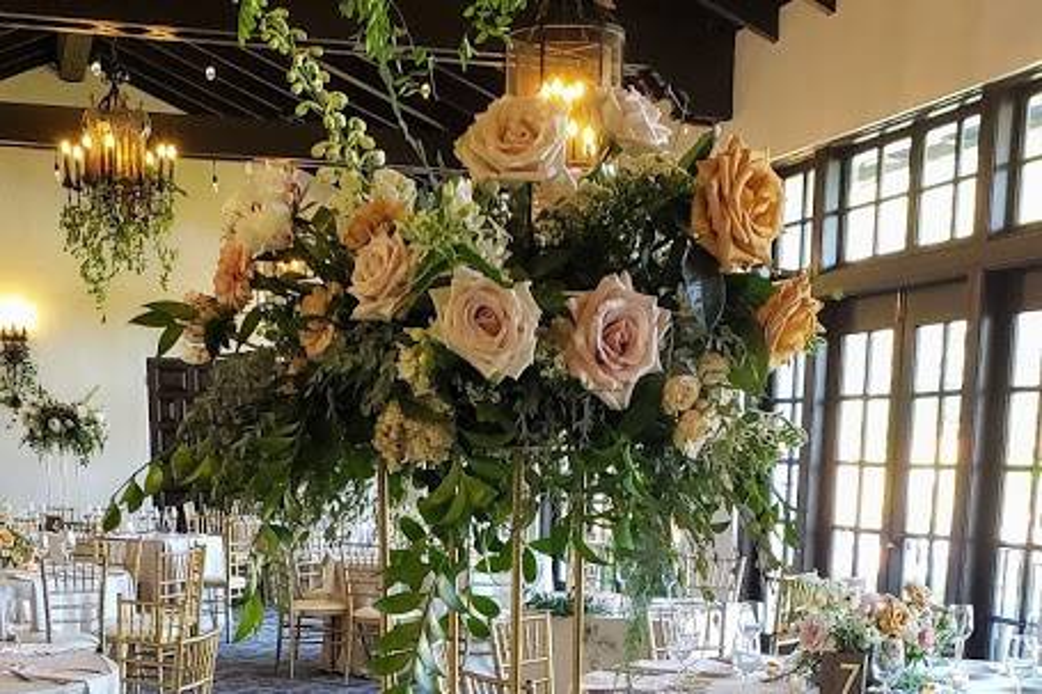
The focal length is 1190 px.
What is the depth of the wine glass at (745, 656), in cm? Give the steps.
Edge pixels: (749, 630), (749, 677)
Physical span ≈ 18.1 cm
Apparent span = 677 - 630 = 47 px
Distance = focal length * physical span / apparent span = 1190 * 18.1 / 47 = 458.3 cm
